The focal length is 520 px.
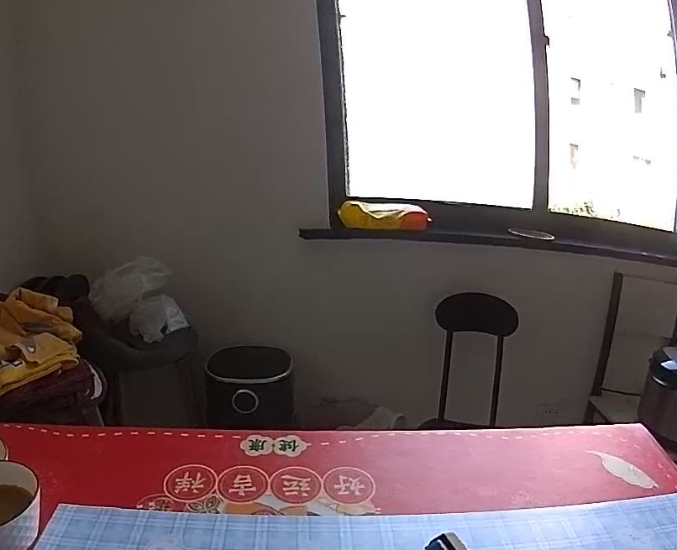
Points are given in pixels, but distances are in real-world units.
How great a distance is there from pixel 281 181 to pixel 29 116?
30.06 inches

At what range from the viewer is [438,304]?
4.950 ft

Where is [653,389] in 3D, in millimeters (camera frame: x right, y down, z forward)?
(991, 272, 1360)

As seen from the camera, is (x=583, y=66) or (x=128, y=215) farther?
(x=583, y=66)

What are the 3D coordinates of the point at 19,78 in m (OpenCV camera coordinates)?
(-0.873, -0.639, 1.248)

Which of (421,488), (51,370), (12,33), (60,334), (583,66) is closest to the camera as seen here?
(421,488)

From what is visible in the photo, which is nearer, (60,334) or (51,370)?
(51,370)

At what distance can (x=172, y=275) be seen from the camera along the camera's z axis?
1.417 metres

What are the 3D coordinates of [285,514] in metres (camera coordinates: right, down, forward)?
(-0.058, 0.293, 0.589)

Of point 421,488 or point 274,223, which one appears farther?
point 274,223

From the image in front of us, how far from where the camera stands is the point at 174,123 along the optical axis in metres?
1.345

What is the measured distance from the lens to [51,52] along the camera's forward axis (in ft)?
4.108

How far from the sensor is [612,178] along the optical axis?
5.431 feet

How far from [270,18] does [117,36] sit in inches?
16.82

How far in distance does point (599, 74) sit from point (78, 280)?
5.949 ft

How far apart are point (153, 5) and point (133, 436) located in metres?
1.180

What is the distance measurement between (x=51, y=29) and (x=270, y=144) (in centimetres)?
73.6

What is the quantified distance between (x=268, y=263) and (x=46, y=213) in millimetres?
669

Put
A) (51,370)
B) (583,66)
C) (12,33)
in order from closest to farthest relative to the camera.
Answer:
(51,370), (12,33), (583,66)

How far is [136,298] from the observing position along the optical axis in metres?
1.208

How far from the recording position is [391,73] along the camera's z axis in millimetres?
1508

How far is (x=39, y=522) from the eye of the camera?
1.611 ft

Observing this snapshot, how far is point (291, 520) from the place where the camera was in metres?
0.579
